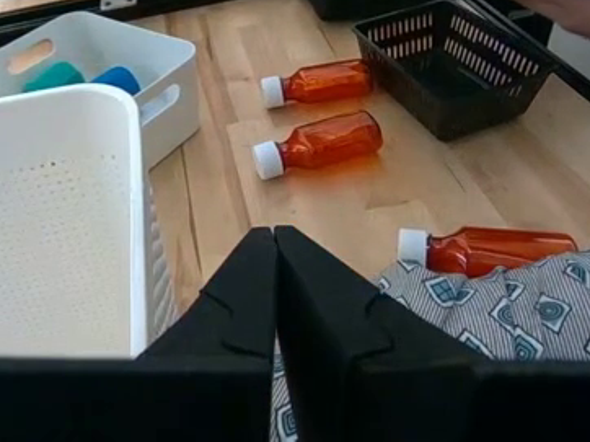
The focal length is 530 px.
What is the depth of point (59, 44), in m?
0.588
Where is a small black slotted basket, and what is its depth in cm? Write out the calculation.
Location: (462, 72)
Edge pixels: (374, 18), (518, 114)
Size in the image = sqrt((518 - 374)^2 + (114 - 18)^2) = 173 px
Real size: about 16.7 cm
Distance = focal length * real size / size in the image = 530 * 16.7 / 173 = 51.2 cm
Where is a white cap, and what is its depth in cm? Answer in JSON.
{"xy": [266, 150], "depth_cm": 43.4}
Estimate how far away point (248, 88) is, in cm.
55.6
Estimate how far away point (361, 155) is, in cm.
44.7
